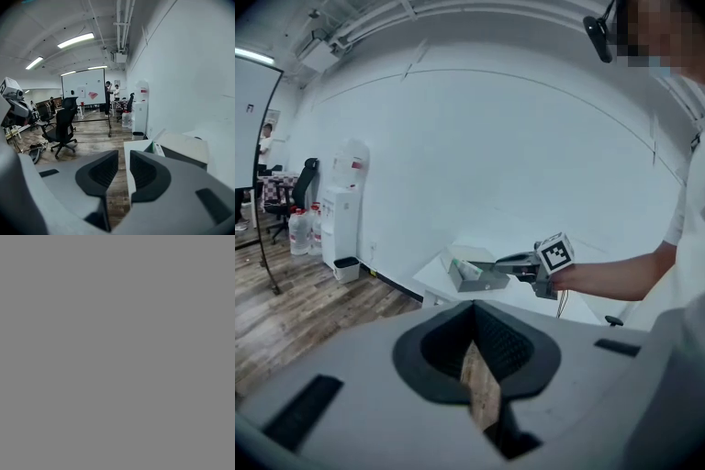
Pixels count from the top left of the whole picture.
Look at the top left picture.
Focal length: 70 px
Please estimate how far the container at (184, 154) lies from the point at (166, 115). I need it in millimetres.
708 mm
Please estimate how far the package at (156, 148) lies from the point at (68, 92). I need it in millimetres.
2064 mm
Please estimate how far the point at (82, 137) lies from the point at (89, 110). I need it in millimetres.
3148 mm
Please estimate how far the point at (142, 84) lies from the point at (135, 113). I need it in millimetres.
591 mm
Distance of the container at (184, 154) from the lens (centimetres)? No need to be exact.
15 cm
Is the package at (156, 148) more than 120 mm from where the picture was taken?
yep
